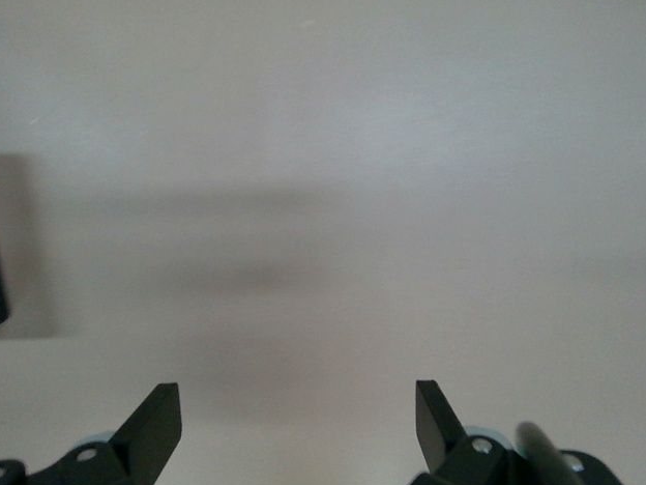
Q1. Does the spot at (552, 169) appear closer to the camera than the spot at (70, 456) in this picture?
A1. No

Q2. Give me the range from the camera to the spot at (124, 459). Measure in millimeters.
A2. ~111 mm

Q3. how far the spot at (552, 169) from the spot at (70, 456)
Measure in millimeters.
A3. ~529 mm

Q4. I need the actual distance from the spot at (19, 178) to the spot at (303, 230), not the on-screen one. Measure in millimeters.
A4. ~374 mm

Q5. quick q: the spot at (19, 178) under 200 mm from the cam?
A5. No

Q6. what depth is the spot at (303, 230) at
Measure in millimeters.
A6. ~509 mm

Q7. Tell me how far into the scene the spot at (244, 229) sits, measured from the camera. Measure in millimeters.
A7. ~512 mm

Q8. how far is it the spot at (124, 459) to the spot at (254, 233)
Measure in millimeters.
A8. ~409 mm

